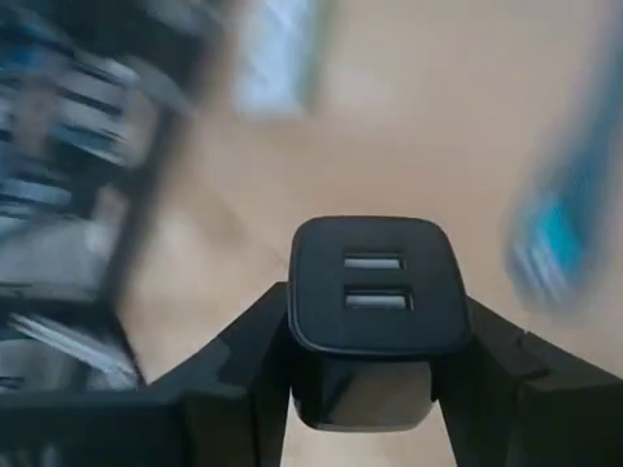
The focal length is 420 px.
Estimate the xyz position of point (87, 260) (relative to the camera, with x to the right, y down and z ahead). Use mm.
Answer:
(-302, 36, 578)

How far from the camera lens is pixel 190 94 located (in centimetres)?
50.4

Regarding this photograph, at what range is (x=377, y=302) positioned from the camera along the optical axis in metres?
0.075

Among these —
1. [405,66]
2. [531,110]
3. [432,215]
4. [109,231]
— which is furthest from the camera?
[109,231]

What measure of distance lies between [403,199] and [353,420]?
0.591ft

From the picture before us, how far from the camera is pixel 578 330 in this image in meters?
0.172

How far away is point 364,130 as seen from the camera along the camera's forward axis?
0.282 metres

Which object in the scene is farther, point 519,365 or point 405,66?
point 405,66

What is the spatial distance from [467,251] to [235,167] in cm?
25.1

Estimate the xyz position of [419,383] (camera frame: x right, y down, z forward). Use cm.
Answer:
(2.0, 2.7, 7.6)

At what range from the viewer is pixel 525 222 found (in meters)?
0.194

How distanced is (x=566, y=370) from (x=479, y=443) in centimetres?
2.3

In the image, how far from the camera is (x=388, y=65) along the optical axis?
0.273 metres

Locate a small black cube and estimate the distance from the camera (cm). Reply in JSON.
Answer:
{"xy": [378, 305], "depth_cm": 7.5}

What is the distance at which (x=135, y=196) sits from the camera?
1.827ft

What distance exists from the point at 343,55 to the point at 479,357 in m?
0.279

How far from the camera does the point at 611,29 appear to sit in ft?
0.583

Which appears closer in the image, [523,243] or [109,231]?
[523,243]
